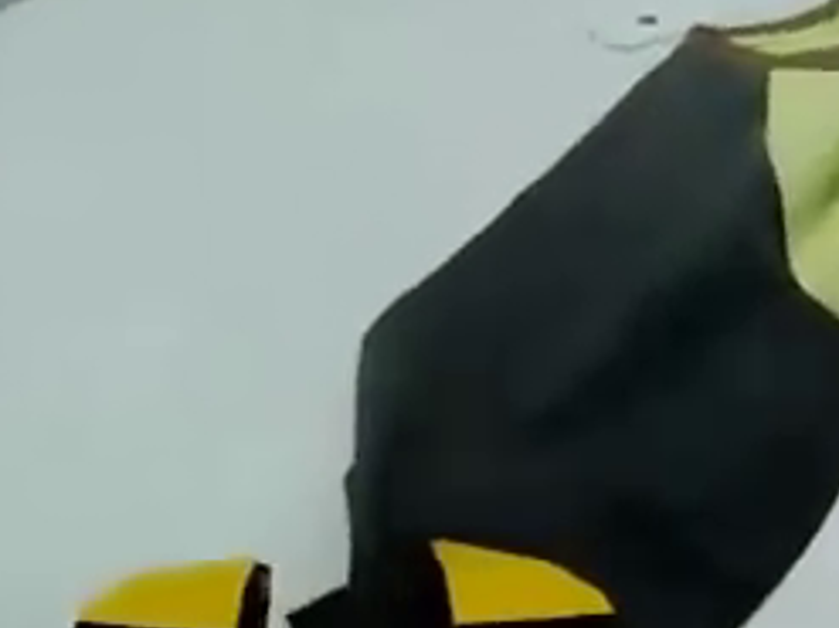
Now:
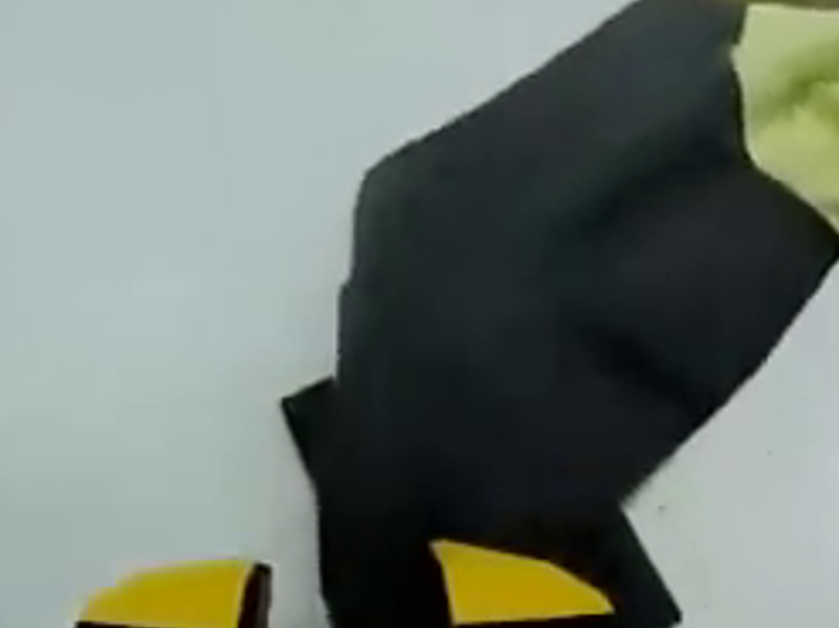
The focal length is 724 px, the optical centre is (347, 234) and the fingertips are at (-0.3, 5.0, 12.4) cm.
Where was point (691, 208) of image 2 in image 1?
[733, 350]
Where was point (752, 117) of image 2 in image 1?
[793, 225]
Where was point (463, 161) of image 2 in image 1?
[476, 300]
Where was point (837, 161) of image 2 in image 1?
out of view
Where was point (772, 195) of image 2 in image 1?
[821, 326]
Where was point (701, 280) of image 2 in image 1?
[748, 440]
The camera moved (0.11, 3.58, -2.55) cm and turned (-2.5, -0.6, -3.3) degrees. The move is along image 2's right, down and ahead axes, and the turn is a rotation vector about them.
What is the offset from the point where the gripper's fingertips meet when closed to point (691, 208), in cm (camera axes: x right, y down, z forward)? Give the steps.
Same point in image 1: (733, 350)
Lens distortion: too large to triangulate
Depth by eye ≈ 19.2 cm
Right of the camera ≈ 9.9 cm
Down from the camera ≈ -0.7 cm
Offset = (right, down, depth) - fingertips = (9.9, -0.7, 19.2) - (-0.3, 5.0, 12.4) = (10.2, -5.7, 6.8) cm
Would the fingertips close on that exact spot? no
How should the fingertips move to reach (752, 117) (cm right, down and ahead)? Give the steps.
Same point in image 1: (793, 225)
Lens distortion: too large to triangulate
Depth by eye ≈ 21.1 cm
Right of the camera ≈ 13.4 cm
Down from the camera ≈ -3.9 cm
Offset = (right, down, depth) - fingertips = (13.4, -3.9, 21.1) - (-0.3, 5.0, 12.4) = (13.7, -8.9, 8.7) cm
Would the fingertips close on that exact spot? no
